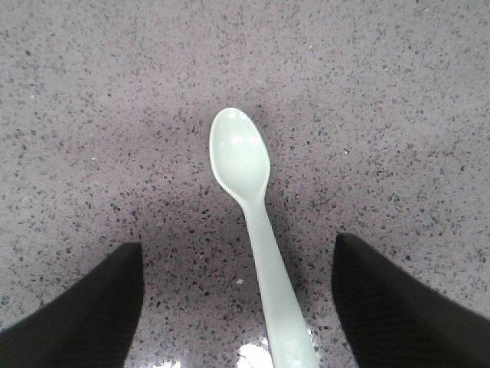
The left/right gap between the gripper fingers and the spoon at (x=256, y=230) measures 14 mm to the right.
From the viewpoint of this photo, the spoon at (x=256, y=230) is 220 mm away.
